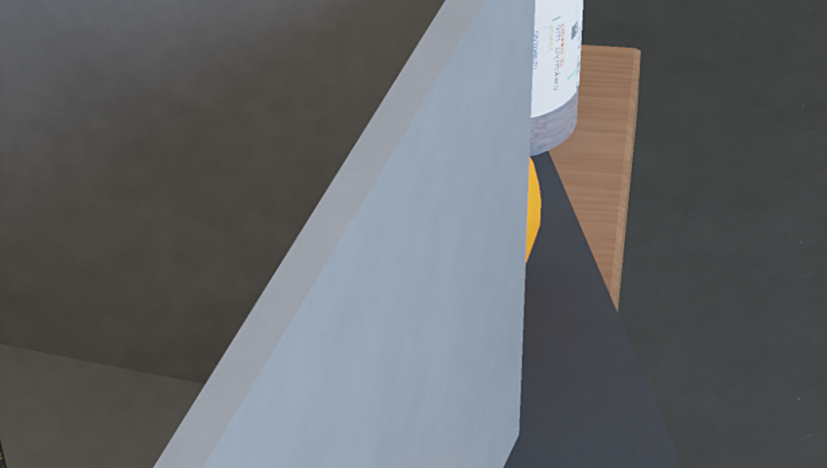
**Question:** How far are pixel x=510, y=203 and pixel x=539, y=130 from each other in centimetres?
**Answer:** 19.1 cm

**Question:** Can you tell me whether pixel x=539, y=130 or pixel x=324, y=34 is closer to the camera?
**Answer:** pixel x=324, y=34

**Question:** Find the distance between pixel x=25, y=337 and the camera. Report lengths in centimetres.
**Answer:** 95.5 cm

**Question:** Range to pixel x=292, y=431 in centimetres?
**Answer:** 69.5 cm

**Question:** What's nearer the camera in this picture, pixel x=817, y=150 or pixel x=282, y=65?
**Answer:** pixel x=282, y=65

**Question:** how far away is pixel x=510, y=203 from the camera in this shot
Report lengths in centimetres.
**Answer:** 86.5 cm

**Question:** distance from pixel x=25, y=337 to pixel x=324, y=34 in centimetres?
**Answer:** 15.3 cm

